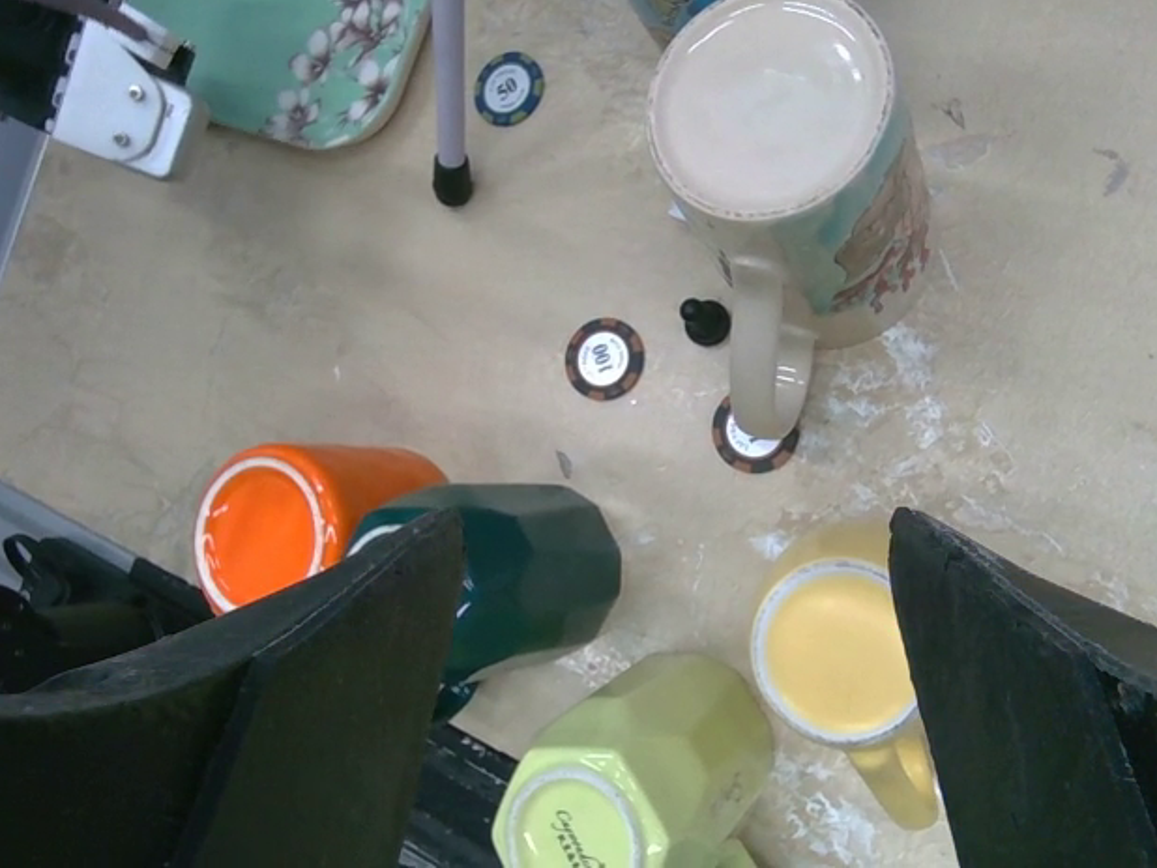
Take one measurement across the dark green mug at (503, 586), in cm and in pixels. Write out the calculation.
Physical size ≈ 8.2 cm
Edges: (449, 485), (543, 660)
Size in the image = √((543 − 449)² + (660 − 485)²) = 199 px
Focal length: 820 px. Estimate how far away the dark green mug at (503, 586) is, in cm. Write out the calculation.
Depth = focal length × physical size / size in the image = 820 × 8.2 / 199 = 33.8 cm
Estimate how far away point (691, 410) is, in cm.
37.7
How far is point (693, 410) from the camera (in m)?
0.38
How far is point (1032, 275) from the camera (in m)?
0.34
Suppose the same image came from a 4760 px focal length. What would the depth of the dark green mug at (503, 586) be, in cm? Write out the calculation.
Depth = focal length × physical size / size in the image = 4760 × 8.2 / 199 = 196.1 cm
